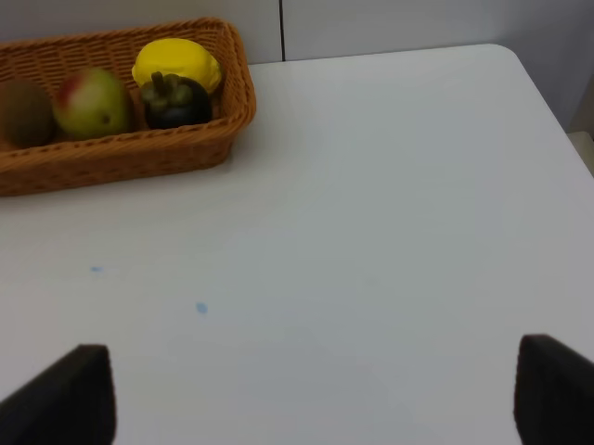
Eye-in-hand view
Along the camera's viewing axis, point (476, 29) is 0.66m out.
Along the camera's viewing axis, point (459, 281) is 0.45m out.
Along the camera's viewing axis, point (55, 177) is 0.51m out.
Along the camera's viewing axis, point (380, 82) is 0.63m out.
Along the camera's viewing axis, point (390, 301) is 0.44m out.
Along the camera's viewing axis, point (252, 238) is 0.48m out.
